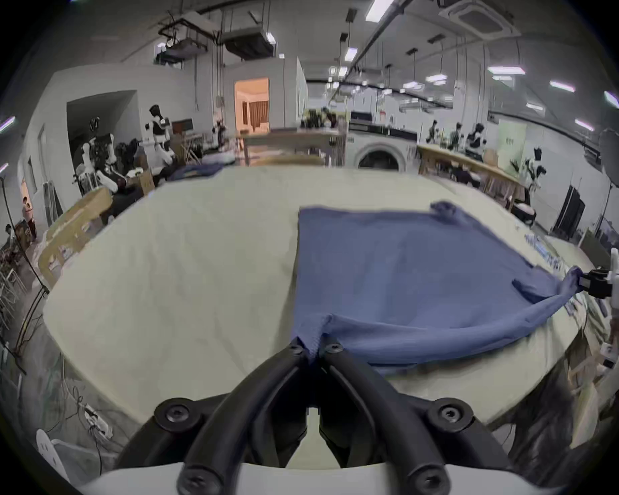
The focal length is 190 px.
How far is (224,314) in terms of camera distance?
9.64 inches

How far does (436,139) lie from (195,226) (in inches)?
286.58

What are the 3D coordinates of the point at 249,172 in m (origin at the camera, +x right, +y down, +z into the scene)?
(-0.289, -0.361, 0.847)

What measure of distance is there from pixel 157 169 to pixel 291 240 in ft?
12.273

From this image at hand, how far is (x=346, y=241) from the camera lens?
15.42 inches

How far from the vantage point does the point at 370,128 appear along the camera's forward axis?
3.959 feet

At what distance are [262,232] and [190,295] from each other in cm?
20.7

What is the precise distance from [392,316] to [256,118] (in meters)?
7.051

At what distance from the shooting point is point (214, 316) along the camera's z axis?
241mm

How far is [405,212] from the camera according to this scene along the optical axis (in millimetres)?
490

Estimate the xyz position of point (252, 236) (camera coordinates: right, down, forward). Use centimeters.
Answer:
(-12.3, -2.5, 40.0)

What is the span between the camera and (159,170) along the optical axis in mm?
2531

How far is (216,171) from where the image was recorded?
849 millimetres

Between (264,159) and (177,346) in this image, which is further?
(264,159)

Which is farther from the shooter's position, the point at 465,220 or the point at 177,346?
the point at 465,220

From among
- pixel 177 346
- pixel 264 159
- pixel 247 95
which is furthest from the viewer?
pixel 247 95

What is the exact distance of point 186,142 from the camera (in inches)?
130.47

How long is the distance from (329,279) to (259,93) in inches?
275.93

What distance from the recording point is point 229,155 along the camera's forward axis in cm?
335.4

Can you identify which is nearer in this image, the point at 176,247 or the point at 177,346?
the point at 177,346

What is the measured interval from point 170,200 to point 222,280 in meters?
0.522

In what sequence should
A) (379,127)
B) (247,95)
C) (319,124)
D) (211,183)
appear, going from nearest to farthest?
(211,183) → (379,127) → (319,124) → (247,95)

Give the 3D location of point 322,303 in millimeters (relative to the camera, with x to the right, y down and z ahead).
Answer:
(19, 81, 267)
